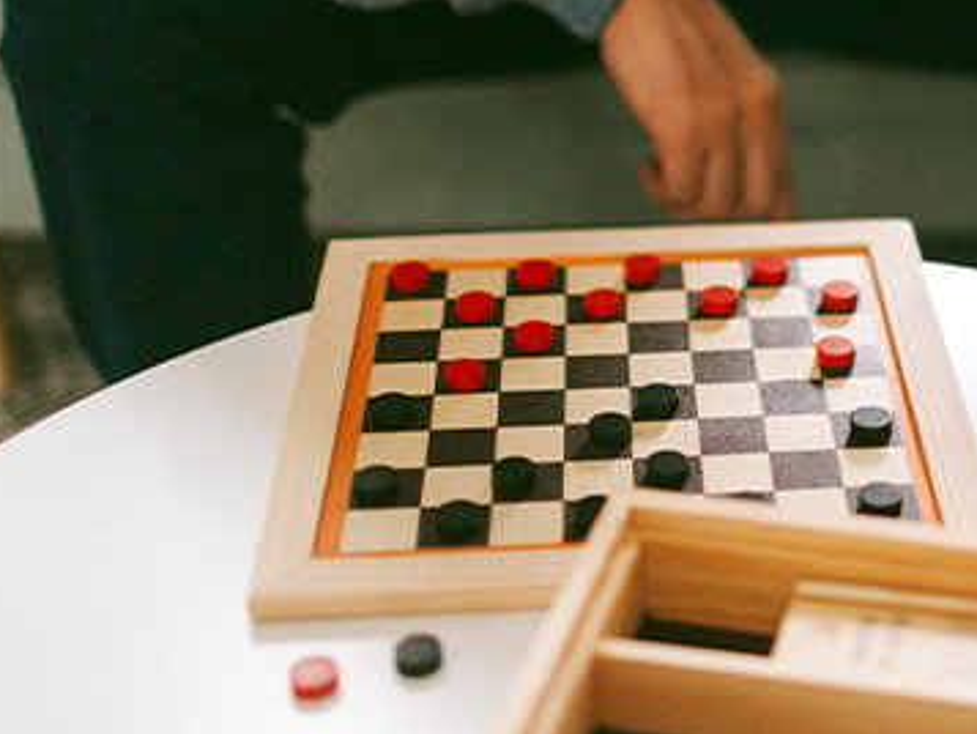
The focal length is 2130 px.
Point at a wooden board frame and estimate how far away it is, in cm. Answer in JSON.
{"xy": [551, 565], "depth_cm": 71.6}
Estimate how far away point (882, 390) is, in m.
0.791
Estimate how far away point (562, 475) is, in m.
0.757
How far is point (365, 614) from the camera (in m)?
0.708
